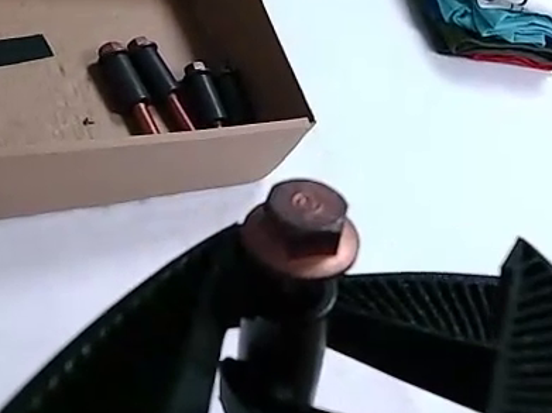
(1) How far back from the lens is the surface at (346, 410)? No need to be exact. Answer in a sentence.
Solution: I'd say 37 cm.
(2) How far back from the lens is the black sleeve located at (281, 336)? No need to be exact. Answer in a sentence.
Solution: I'd say 12 cm.
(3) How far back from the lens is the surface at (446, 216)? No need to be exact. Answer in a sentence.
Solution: I'd say 48 cm.
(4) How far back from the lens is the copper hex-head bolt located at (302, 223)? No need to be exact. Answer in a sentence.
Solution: I'd say 10 cm.
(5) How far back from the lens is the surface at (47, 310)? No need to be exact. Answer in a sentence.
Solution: I'd say 32 cm.
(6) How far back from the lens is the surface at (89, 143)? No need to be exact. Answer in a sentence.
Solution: I'd say 30 cm.
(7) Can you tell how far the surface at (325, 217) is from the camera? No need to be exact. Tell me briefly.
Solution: Somewhere near 11 cm.
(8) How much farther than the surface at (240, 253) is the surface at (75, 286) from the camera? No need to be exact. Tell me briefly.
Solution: Close to 22 cm.
